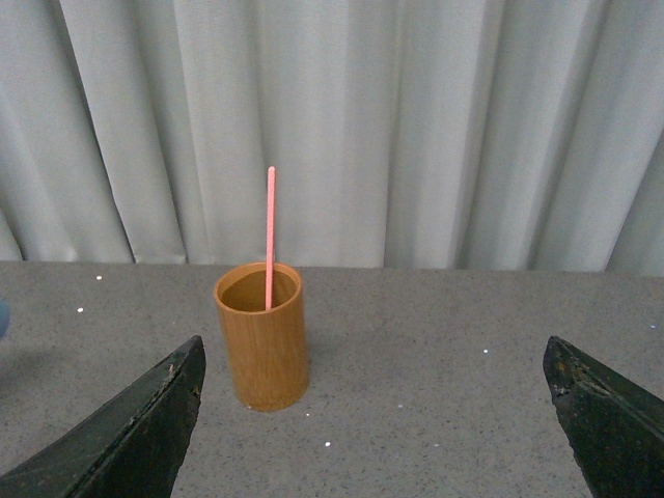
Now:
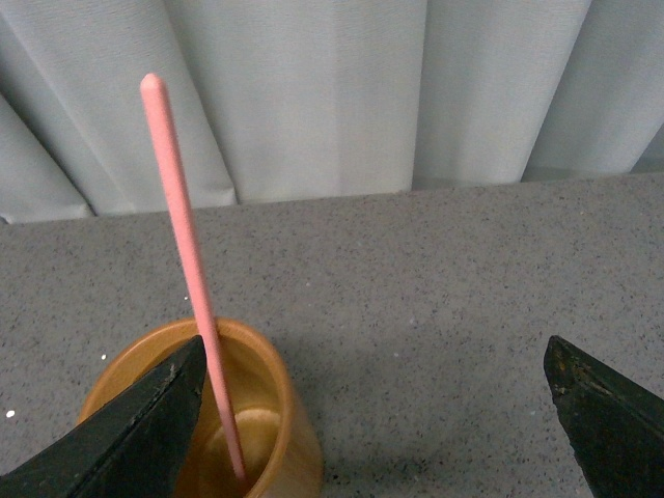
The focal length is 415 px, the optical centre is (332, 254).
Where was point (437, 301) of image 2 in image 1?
[387, 317]
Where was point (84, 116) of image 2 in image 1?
[210, 199]
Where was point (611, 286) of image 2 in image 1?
[492, 318]
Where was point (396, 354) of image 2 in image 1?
[359, 337]
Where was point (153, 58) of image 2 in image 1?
[252, 175]
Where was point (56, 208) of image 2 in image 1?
[169, 254]
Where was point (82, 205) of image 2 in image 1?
[183, 256]
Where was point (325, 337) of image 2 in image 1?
[319, 327]
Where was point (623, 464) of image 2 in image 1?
on the gripper
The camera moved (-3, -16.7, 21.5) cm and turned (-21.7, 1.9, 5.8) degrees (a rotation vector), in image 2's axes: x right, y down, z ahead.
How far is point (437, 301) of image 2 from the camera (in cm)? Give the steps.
Same point in image 1: (387, 317)
Lens distortion: small
Corrected for the turn = (387, 317) rotated by (21.7, -1.9, -5.8) degrees = (372, 153)
Shift in y = 153 - 301 = -148 px
Pixels from centre = 153 - 254 = -101 px
Depth = (focal length · move down - pixels from centre · move ahead) / shift = (415 · (-16.7) - (-101) · 21.5) / (-148) = (-6930.5 - (-2171.5)) / (-148) = -4759 / (-148) = 32.2 cm
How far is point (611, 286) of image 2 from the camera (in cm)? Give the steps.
Same point in image 1: (492, 318)
Lens distortion: small
Corrected for the turn = (492, 318) rotated by (21.7, -1.9, -5.8) degrees = (477, 143)
Shift in y = 143 - 286 = -143 px
Pixels from centre = 143 - 254 = -111 px
Depth = (focal length · move down - pixels from centre · move ahead) / shift = (415 · (-16.7) - (-111) · 21.5) / (-143) = (-6930.5 - (-2386.5)) / (-143) = -4544 / (-143) = 31.8 cm
